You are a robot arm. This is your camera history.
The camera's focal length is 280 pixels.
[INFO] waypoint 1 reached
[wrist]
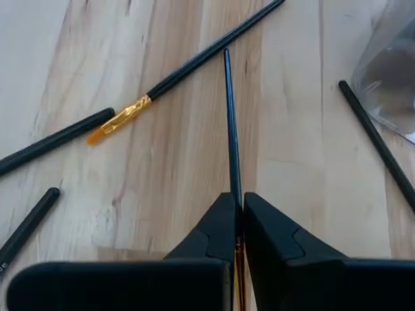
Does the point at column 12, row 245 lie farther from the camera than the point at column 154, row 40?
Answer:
No.
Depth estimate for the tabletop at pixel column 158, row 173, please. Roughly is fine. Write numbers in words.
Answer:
Six inches.
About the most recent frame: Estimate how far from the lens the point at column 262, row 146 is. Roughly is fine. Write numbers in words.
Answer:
Seven inches.
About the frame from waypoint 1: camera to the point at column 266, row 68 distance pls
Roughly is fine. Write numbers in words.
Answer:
Seven inches.
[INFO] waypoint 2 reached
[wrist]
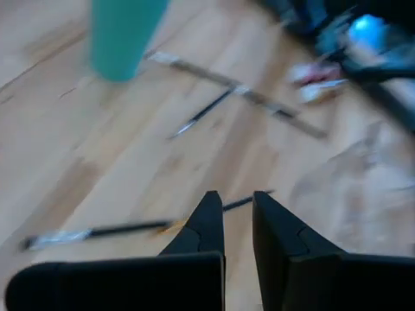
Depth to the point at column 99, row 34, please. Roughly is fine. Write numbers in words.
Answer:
Eleven inches.
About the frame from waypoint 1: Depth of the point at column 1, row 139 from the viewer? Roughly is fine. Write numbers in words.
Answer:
Six inches.
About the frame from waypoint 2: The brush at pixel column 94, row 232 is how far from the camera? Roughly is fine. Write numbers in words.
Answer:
Ten inches.
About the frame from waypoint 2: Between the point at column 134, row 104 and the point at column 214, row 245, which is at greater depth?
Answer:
The point at column 134, row 104.
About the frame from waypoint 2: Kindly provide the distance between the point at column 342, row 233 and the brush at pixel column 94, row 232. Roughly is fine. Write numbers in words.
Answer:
Thirteen inches.
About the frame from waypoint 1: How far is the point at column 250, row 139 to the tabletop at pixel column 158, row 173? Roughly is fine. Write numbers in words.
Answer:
Two inches.
